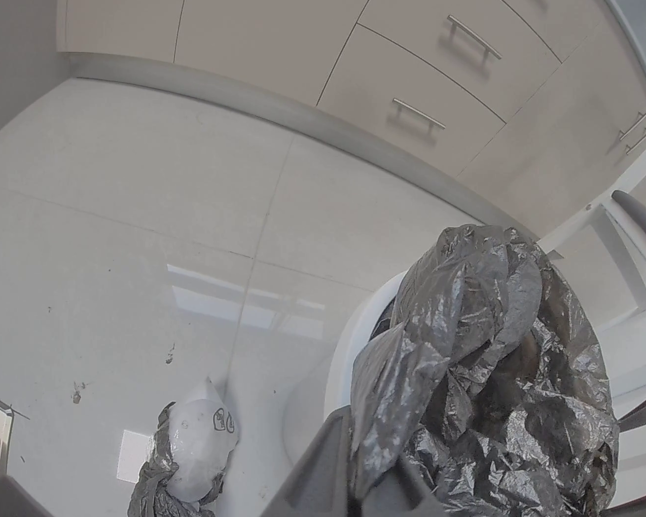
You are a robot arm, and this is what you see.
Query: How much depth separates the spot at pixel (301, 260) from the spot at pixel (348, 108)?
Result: 132 millimeters
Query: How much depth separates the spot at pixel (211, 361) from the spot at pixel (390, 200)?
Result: 383 millimeters
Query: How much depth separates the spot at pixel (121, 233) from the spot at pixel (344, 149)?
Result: 391 millimeters
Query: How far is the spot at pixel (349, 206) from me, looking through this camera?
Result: 604 millimeters
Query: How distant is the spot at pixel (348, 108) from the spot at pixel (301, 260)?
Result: 414 millimeters
